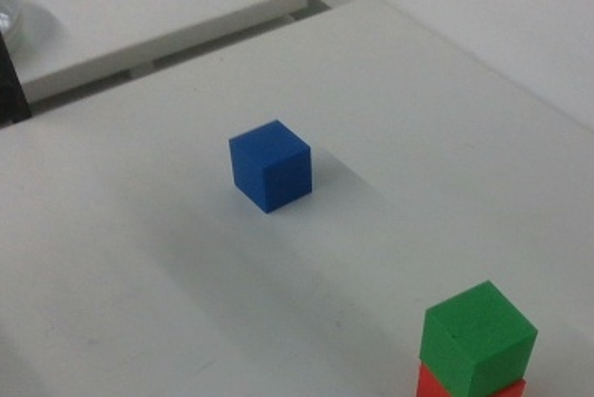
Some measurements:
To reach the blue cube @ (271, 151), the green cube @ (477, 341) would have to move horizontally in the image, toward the left.
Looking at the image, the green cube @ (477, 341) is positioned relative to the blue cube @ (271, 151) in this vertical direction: down.
